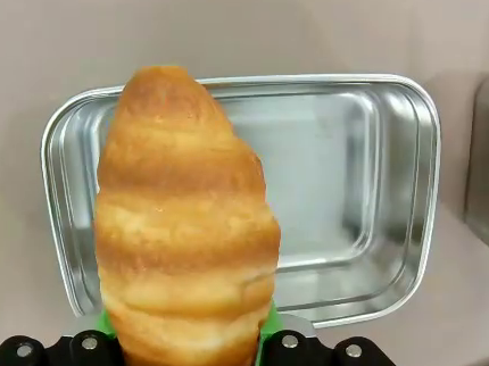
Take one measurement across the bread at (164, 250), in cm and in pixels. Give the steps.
Real size ≈ 5.0 cm
Endpoints: (94, 250), (279, 250)
Size in pixels = 279 - 94 = 185 px
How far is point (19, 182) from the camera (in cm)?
23.4
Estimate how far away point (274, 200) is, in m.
0.235
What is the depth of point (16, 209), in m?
0.239
